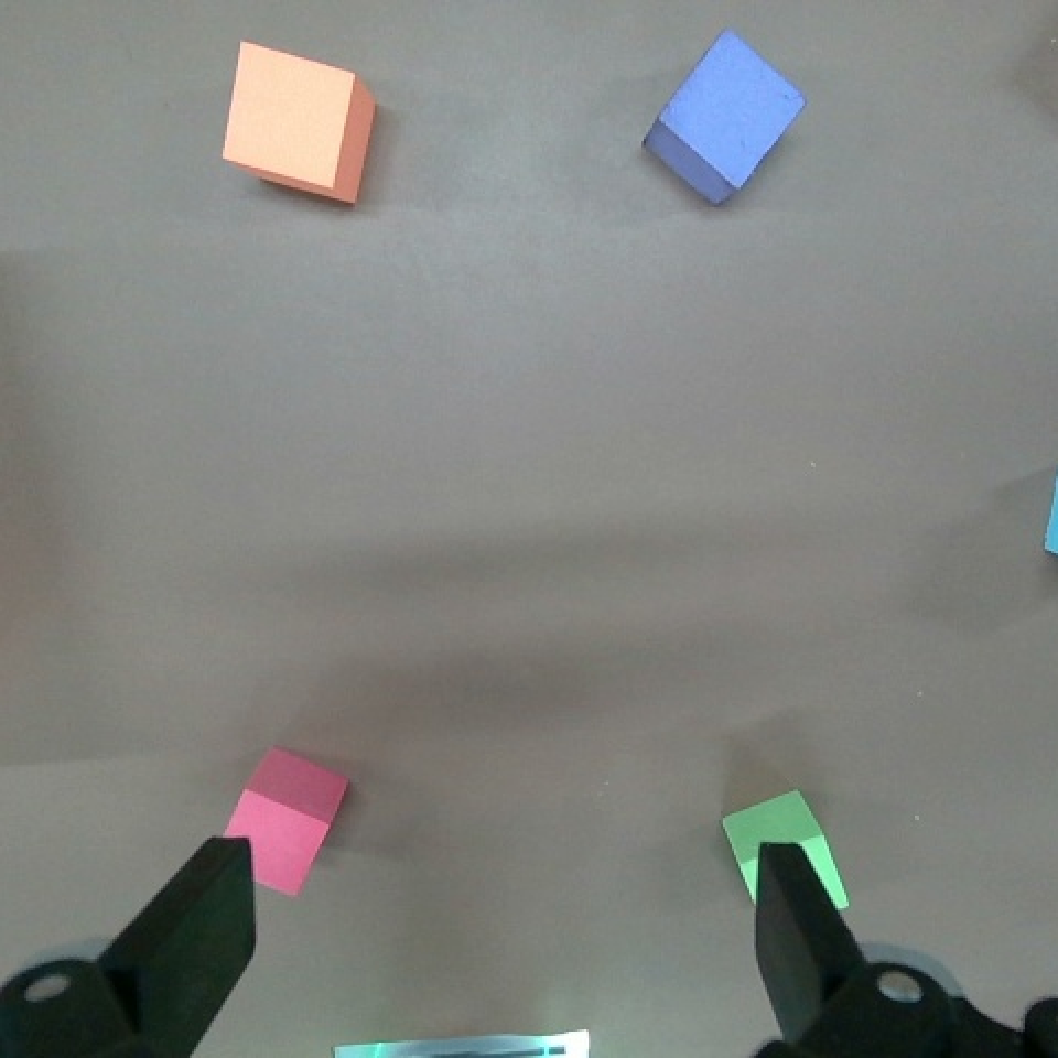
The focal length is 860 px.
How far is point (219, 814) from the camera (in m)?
0.605
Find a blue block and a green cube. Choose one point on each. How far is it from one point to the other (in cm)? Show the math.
Blue block: at (735, 104), depth: about 45.4 cm
Green cube: at (783, 821), depth: about 59.1 cm
Difference across the image: about 43.2 cm
Depth difference = 59.1 - 45.4 = 13.7 cm
Total distance = sqrt(difference across the image^2 + depth difference^2) = sqrt(43.2^2 + 13.7^2) = 45.3 cm
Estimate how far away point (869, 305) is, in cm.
54.2
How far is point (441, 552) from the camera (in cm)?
56.8
